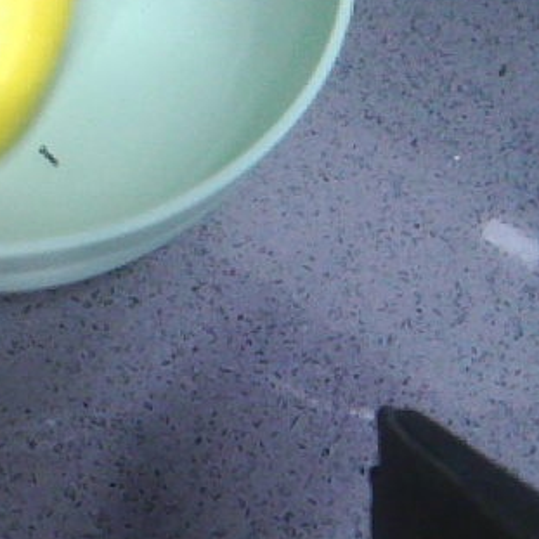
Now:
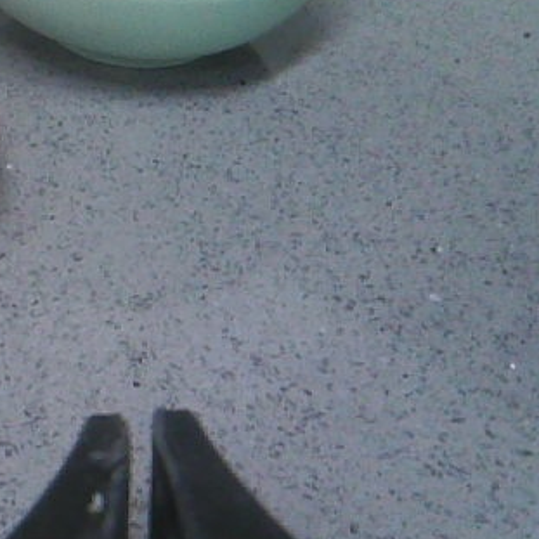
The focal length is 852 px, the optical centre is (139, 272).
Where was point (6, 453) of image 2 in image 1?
out of view
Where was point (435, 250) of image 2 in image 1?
hidden
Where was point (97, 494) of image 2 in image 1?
on the gripper
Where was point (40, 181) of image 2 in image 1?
out of view
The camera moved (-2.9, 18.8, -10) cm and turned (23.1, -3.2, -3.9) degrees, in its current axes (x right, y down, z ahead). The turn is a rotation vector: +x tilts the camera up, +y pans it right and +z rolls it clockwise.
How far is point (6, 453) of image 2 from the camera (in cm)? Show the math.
Match in image 1: out of view, so can't triangulate
Depth by eye ≈ 22.6 cm
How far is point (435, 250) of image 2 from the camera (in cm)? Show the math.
Match in image 1: hidden, so can't triangulate
Depth by eye ≈ 31.1 cm
